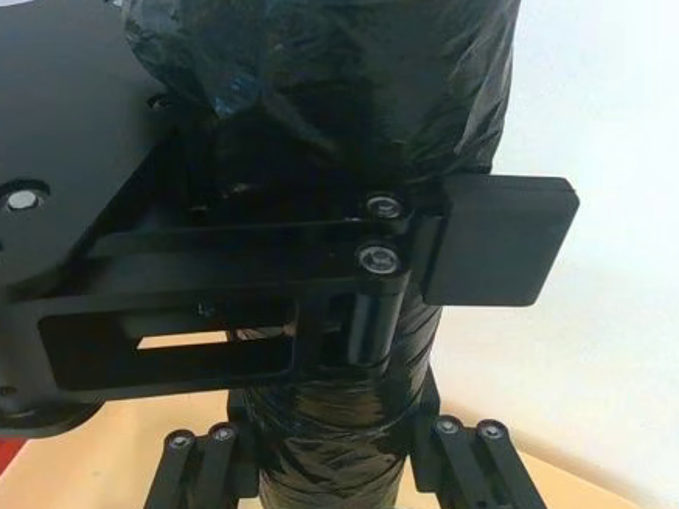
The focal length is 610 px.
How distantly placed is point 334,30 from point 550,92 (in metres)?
0.185

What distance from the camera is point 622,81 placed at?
226mm

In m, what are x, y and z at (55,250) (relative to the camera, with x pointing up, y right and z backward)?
(0.000, -0.029, -0.061)

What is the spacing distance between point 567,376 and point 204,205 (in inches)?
11.28

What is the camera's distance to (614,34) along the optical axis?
0.711 feet

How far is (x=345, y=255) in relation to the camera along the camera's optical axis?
0.079m

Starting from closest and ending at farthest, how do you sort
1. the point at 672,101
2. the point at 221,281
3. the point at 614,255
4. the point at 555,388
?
the point at 221,281 → the point at 672,101 → the point at 614,255 → the point at 555,388

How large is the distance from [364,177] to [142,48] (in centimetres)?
3.8

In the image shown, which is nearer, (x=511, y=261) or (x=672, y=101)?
(x=511, y=261)

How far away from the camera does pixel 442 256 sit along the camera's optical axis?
92 mm

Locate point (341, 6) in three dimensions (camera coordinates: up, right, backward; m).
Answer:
(0.029, 0.000, -0.072)

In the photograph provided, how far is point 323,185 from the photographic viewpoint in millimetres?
89

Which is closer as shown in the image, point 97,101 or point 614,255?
point 97,101

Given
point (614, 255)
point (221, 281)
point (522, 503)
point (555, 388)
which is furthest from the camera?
point (555, 388)

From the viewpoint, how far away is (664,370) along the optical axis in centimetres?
30.7

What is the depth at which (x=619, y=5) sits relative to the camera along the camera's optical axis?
21.0cm

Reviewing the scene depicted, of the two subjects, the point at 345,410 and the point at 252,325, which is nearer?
the point at 252,325

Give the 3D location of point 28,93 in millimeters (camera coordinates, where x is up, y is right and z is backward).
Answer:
(22, -42, -81)

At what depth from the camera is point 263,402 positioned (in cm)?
14.0

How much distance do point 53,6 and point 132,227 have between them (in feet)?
0.160

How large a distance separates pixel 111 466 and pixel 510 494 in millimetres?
293

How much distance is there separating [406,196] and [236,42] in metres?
0.032

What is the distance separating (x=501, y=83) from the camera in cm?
9.0
